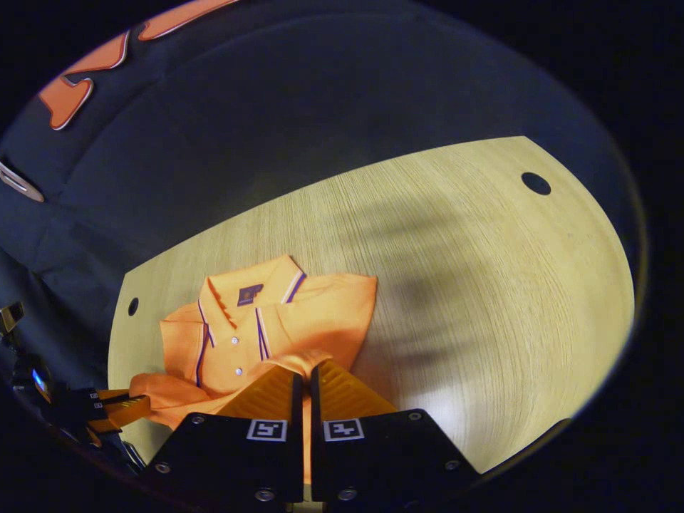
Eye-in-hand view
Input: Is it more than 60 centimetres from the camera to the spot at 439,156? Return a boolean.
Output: false
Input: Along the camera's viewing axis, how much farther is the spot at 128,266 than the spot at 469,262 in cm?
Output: 20.5 centimetres
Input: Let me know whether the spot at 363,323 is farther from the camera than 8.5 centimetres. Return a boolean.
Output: true
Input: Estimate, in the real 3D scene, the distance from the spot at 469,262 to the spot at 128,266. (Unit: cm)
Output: 74.5 centimetres
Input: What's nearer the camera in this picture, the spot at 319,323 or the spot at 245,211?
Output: the spot at 319,323
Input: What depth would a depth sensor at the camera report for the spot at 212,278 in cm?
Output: 29.5 centimetres
